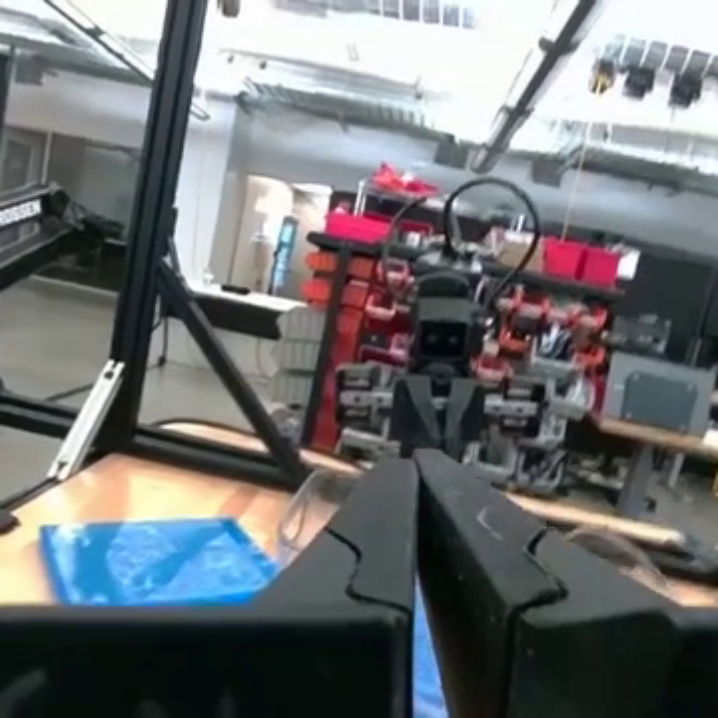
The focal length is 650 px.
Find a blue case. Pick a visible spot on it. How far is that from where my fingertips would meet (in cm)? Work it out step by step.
Where the fingertips would meet: at (413, 473), depth ≈ 10.9 cm
Blue case: at (190, 561), depth ≈ 51.8 cm
Ahead = object depth − fingertip depth = 51.8 − 10.9 = 40.9 cm
Right of the fingertips ≈ -13.8 cm
Down from the fingertips ≈ 14.0 cm
Distance = √(ahead² + right² + down²) = √(40.9² + (-13.8)² + 14.0²) = 45.4 cm
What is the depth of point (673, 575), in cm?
72.2
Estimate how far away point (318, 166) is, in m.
4.599
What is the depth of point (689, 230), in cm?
442.0
